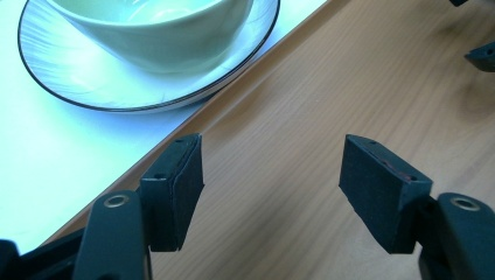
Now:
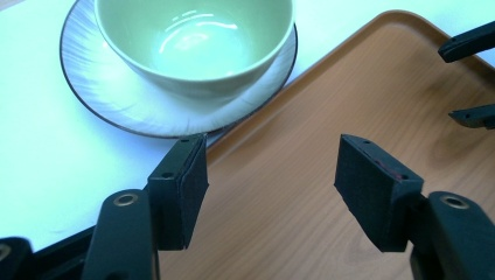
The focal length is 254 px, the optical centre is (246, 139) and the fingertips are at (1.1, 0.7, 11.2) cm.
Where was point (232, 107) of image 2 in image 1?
[211, 76]
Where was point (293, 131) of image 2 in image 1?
[286, 96]
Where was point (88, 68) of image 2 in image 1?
[48, 51]
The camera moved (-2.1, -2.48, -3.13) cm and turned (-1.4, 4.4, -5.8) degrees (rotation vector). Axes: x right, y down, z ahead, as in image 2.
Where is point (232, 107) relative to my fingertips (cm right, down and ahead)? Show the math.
In image 1: (211, 76)
Lens distortion: small
Corrected for the turn = (211, 76) rotated by (1.4, -4.4, 5.8) degrees = (198, 64)
Parallax in y = 64 − 107 = -43 px
Pixels from centre = 64 − 139 = -75 px
Depth = (focal length × move down − pixels from centre × move ahead) ÷ parallax = (254 × (-2.48) − (-75) × (-3.13)) ÷ (-43) = (-629.92 − 234.75) ÷ (-43) = -864.67 ÷ (-43) = 20.1 cm
Right of the camera = (x − centre x) × depth ÷ focal length = (232 − 246) × 20.1 ÷ 254 = -1.1 cm
Down from the camera = (y − centre y) × depth ÷ focal length = (107 − 139) × 20.1 ÷ 254 = -2.5 cm
From the fingertips = (right, down, depth) − fingertips = (-1.1, -2.5, 20.1) − (1.1, 0.7, 11.2) = (-2.2, -3.2, 8.9) cm
Between the fingers? no
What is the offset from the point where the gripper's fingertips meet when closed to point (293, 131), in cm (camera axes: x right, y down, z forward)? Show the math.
In image 1: (286, 96)
Lens distortion: small
Corrected for the turn = (286, 96) rotated by (1.4, -4.4, 5.8) degrees = (271, 93)
Parallax in y = 93 − 131 = -38 px
Pixels from centre = 93 − 139 = -46 px
Depth = (focal length × move down − pixels from centre × move ahead) ÷ parallax = (254 × (-2.48) − (-46) × (-3.13)) ÷ (-38) = (-629.92 − 143.98) ÷ (-38) = -773.9 ÷ (-38) = 20.4 cm
Right of the camera = (x − centre x) × depth ÷ focal length = (293 − 246) × 20.4 ÷ 254 = 3.8 cm
Down from the camera = (y − centre y) × depth ÷ focal length = (131 − 139) × 20.4 ÷ 254 = -0.6 cm
From the fingertips = (right, down, depth) − fingertips = (3.8, -0.6, 20.4) − (1.1, 0.7, 11.2) = (2.7, -1.3, 9.2) cm
Between the fingers? no
